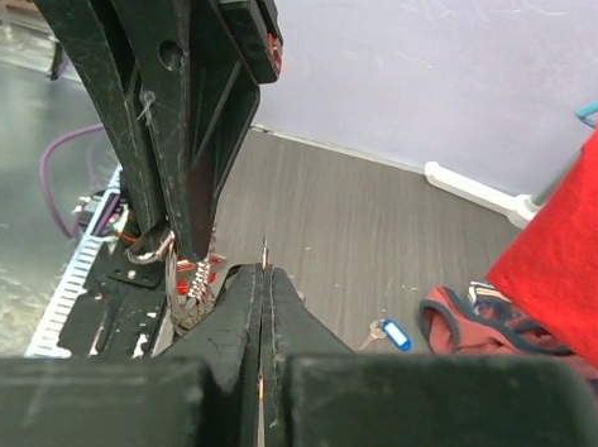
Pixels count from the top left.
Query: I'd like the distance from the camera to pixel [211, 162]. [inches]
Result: 7.8in
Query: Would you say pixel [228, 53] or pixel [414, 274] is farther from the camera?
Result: Pixel [414, 274]
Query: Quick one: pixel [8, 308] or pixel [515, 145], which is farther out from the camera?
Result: Pixel [515, 145]
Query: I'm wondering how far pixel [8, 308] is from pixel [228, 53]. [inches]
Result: 20.8in
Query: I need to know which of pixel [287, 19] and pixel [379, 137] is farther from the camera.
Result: Pixel [379, 137]
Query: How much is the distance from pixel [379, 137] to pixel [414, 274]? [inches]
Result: 11.3in
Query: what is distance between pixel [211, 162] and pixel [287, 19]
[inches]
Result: 25.2in
